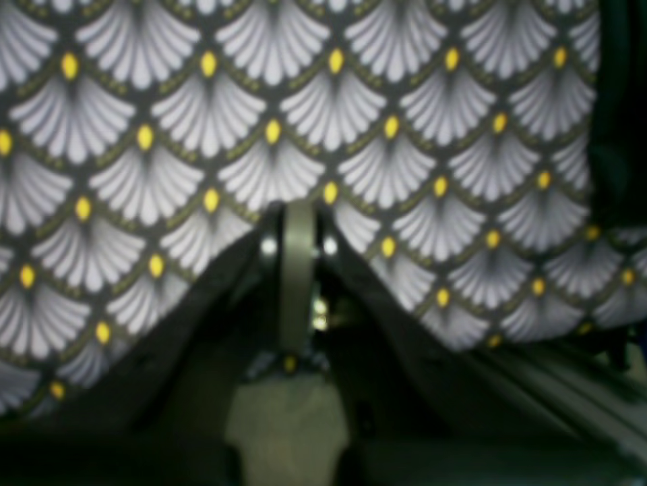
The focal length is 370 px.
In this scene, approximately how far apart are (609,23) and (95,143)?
0.17 meters

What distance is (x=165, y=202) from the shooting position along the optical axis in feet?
0.36

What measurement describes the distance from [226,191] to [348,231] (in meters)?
0.04

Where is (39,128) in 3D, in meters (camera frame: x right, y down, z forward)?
(-0.081, -0.033, 0.097)

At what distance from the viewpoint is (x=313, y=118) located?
11.4cm

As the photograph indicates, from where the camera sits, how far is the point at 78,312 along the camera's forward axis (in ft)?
0.36

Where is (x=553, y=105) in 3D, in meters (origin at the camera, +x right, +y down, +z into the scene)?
(0.077, -0.046, 0.131)

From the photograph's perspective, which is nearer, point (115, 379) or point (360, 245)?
point (115, 379)

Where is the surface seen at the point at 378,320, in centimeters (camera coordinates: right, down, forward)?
(1.1, 1.5, 7.4)

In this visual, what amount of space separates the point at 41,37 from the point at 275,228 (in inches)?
3.29

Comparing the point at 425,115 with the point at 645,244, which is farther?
the point at 645,244

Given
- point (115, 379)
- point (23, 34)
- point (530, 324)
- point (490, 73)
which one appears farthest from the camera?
point (530, 324)

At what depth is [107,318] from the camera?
111 mm

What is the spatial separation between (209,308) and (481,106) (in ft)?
0.35

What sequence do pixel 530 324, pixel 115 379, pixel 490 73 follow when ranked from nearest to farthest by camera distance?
pixel 115 379
pixel 490 73
pixel 530 324

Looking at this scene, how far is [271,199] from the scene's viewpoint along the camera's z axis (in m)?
0.12

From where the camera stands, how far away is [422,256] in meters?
0.13

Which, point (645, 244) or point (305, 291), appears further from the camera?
point (645, 244)

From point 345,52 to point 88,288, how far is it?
0.353 ft

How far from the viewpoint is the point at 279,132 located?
11.2 centimetres

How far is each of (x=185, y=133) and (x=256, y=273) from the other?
0.05m

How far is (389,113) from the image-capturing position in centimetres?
11.9

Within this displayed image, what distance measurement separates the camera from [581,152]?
0.454 ft
